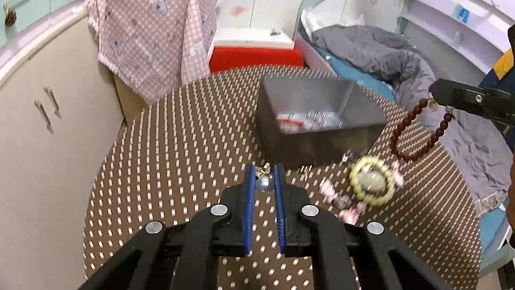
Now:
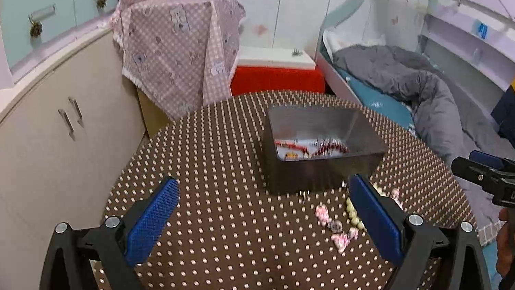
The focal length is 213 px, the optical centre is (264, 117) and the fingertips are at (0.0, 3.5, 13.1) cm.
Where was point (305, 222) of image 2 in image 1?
[311, 199]
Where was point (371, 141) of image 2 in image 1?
[368, 112]
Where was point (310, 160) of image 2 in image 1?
[313, 133]
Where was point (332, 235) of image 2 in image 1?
[340, 212]
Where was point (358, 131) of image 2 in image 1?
[353, 103]
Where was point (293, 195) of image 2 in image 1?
[294, 172]
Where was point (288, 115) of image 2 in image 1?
[284, 87]
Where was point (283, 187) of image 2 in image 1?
[285, 162]
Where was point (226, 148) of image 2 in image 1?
[216, 126]
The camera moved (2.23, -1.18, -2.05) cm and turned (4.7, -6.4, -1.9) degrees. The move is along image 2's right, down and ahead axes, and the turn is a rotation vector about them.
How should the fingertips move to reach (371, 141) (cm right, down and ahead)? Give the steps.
In image 1: (368, 112)
Lens distortion: noticeable, but triangulation still works here
Without the rotation = (368, 112) rotated by (-4.7, 6.4, 1.9) degrees = (399, 134)
Disparity in x = 399 - 371 = 28 px
Pixels from centre = 399 - 264 = 135 px
Depth = (focal length * move right - pixels from centre * move ahead) / disparity = (213 * 2.23 - 135 * (-2.05)) / 28 = (474.99 - (-276.75)) / 28 = 751.74 / 28 = 26.8 cm
Right of the camera: about 14.8 cm
Down from the camera: about 3.3 cm
Offset = (right, down, depth) - fingertips = (14.8, 3.3, 26.8) - (0.0, 3.5, 13.1) = (14.8, -0.2, 13.7) cm
Would the fingertips close on that exact spot? no
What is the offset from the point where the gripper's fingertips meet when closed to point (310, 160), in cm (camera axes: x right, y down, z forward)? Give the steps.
In image 1: (313, 133)
Lens distortion: small
Without the rotation = (313, 133) rotated by (-4.7, 6.4, 1.9) degrees = (339, 154)
Disparity in x = 339 - 310 = 29 px
Pixels from centre = 339 - 264 = 75 px
Depth = (focal length * move right - pixels from centre * move ahead) / disparity = (213 * 2.23 - 75 * (-2.05)) / 29 = (474.99 - (-153.75)) / 29 = 628.74 / 29 = 21.7 cm
Right of the camera: about 4.8 cm
Down from the camera: about 4.5 cm
Offset = (right, down, depth) - fingertips = (4.8, 4.5, 21.7) - (0.0, 3.5, 13.1) = (4.8, 1.0, 8.6) cm
Would the fingertips close on that exact spot? no
